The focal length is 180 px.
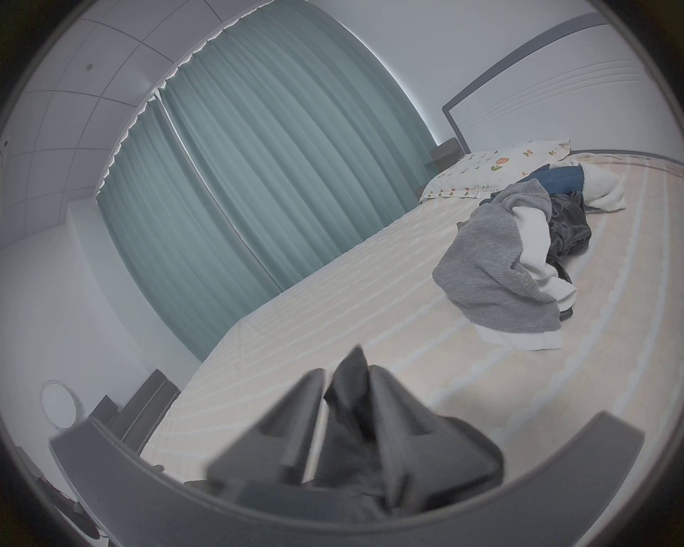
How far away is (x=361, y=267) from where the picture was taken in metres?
0.715

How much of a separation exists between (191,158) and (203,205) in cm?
43.6

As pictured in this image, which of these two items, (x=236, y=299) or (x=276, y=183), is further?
(x=236, y=299)

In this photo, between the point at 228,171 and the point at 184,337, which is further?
the point at 184,337

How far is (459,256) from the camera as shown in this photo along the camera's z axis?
261mm

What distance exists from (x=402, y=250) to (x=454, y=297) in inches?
15.49

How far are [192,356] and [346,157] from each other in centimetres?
275.4

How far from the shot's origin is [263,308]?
3.805 ft

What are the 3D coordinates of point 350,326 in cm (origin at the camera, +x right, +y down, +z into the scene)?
(2.0, 12.4, 42.1)

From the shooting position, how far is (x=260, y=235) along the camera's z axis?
1.375 meters

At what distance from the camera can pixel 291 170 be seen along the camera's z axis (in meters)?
1.224

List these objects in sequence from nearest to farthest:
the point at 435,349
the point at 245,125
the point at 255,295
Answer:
the point at 435,349 → the point at 245,125 → the point at 255,295

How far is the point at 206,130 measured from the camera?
1.055 metres

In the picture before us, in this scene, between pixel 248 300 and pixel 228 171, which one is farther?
pixel 248 300

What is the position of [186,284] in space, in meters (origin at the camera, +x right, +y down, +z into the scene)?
(-1.559, 0.111, 1.513)

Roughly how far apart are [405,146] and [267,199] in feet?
3.706

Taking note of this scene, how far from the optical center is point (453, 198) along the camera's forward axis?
0.727 meters

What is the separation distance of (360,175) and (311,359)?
127.3 centimetres

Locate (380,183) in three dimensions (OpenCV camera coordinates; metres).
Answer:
(0.289, -0.666, 1.285)

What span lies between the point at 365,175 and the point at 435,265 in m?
1.101

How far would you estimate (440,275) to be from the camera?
26.5 centimetres

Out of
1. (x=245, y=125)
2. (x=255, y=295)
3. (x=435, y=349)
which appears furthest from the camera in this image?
(x=255, y=295)

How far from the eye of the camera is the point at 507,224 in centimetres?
18.5
